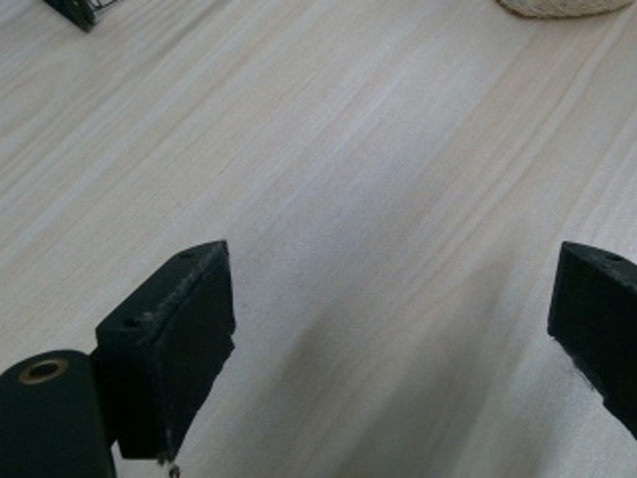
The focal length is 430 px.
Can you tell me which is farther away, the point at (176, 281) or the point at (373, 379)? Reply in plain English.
The point at (373, 379) is deeper.
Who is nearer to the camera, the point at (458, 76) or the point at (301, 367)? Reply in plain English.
The point at (301, 367) is in front.
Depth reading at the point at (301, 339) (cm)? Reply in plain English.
Its depth is about 13.2cm.
